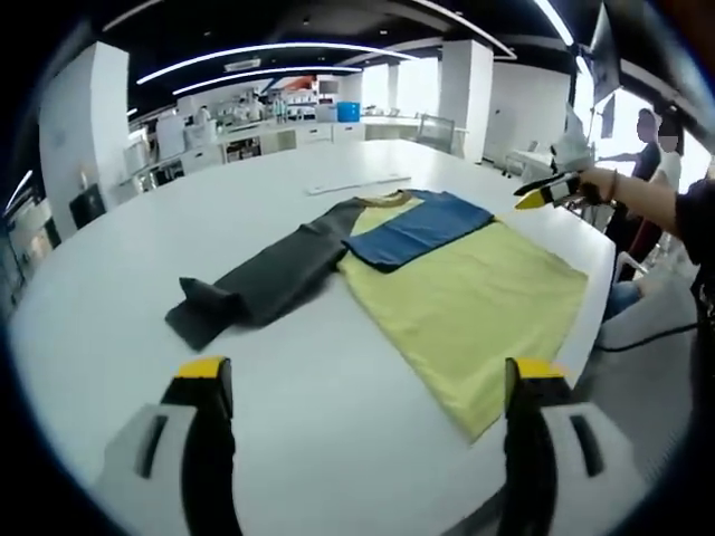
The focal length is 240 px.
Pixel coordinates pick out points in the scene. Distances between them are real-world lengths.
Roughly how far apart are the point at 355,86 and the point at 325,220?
22.061 feet

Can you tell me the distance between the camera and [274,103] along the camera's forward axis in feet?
14.37

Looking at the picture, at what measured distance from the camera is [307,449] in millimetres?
137

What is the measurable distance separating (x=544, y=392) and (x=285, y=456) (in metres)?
0.18

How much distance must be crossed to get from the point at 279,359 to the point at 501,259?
0.34 meters

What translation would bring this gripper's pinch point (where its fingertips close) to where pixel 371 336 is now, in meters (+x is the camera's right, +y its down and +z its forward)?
(0.007, 0.021, 0.105)

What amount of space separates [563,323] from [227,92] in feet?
21.86

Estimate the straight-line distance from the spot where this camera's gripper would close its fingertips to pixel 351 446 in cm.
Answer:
9.0

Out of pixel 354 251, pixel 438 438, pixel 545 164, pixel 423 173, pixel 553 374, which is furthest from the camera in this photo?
pixel 545 164

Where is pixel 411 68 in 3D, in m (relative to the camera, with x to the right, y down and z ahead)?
(1.067, -4.666, 4.078)

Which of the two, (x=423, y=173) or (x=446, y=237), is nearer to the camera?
(x=446, y=237)

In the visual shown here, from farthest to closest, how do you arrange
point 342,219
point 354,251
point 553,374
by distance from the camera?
point 342,219 → point 354,251 → point 553,374

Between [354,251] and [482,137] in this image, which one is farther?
[482,137]

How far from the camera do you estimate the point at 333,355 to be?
0.21 meters

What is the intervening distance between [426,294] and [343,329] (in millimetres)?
107

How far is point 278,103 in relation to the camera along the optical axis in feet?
14.50

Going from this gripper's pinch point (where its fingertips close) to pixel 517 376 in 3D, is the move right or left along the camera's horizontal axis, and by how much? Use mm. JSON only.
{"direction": "right", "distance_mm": 70}

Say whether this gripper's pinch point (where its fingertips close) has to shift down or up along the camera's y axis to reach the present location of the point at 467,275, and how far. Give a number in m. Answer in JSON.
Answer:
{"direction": "up", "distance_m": 0.037}

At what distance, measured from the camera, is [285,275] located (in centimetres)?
28.2

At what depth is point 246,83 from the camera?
3.92 m

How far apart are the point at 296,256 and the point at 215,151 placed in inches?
86.98

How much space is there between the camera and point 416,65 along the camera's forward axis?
3975 mm

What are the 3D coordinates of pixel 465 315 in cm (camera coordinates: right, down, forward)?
(11.2, 5.7, 24.8)

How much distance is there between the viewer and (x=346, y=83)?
5.07 metres

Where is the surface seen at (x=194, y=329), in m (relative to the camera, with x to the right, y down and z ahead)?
(-0.201, 0.076, 0.215)

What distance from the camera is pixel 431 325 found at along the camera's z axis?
0.781 feet

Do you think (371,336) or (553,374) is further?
(371,336)
